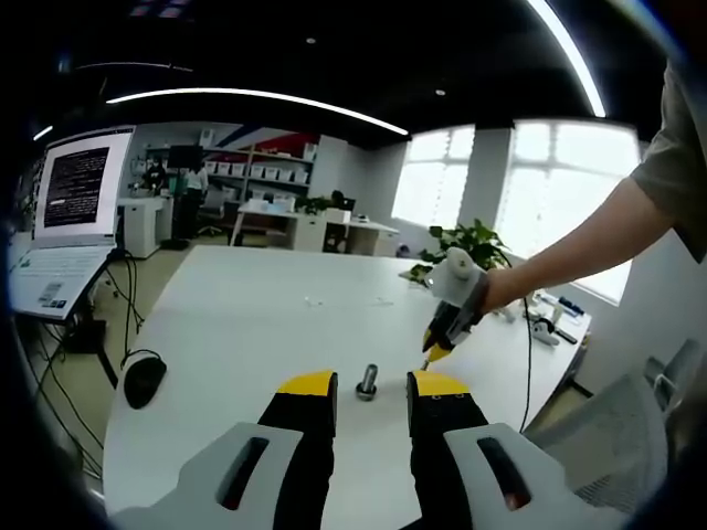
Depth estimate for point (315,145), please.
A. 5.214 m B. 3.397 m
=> A
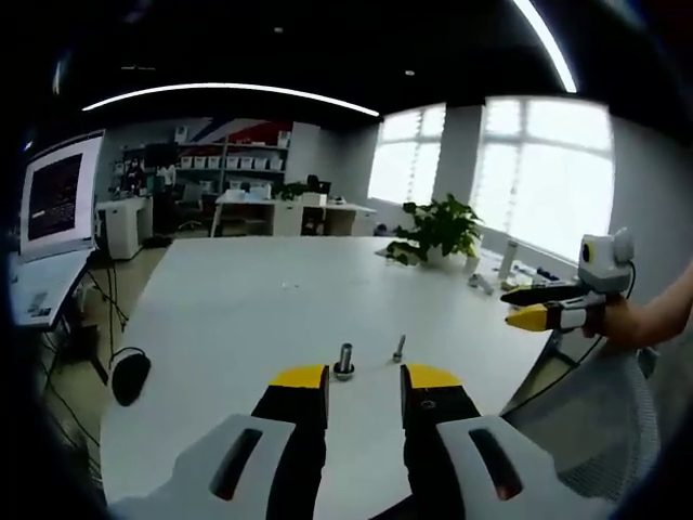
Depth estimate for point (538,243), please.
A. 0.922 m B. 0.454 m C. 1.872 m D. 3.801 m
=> C
